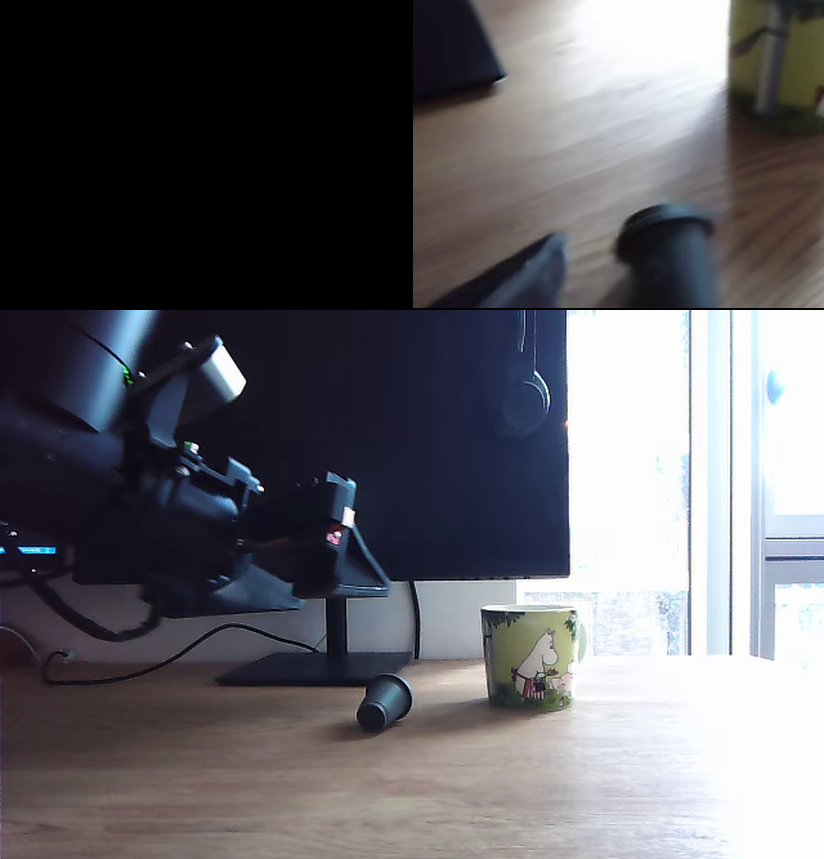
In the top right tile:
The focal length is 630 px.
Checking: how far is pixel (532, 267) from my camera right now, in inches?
Close to 4.7 in.
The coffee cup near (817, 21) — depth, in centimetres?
Its depth is about 24.9 cm.
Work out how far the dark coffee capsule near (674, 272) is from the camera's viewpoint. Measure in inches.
8.5 in from the camera.
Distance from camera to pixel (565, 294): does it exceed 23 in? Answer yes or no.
No
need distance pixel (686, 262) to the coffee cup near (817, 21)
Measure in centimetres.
They're about 11.2 cm apart.
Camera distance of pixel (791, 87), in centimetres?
Maybe 27.9 cm.
